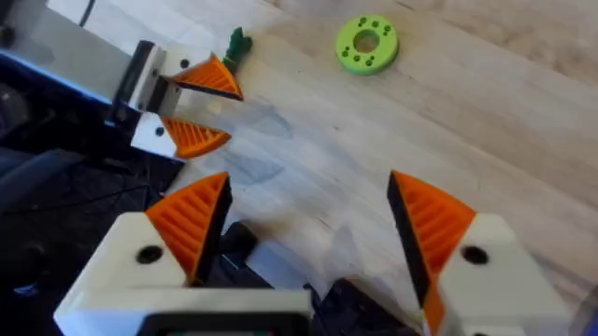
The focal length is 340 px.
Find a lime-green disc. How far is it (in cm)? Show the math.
Position in the image: (366, 38)
Edges: (335, 44), (398, 44)
Size in pixels = 398 - 335 = 63 px
Physical size ~ 8.9 cm
Distance from the camera = focal length * physical size / size in pixels = 340 * 8.9 / 63 = 48.0 cm
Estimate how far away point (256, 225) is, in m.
0.504
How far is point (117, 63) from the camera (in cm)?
35.7
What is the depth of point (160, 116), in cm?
35.2
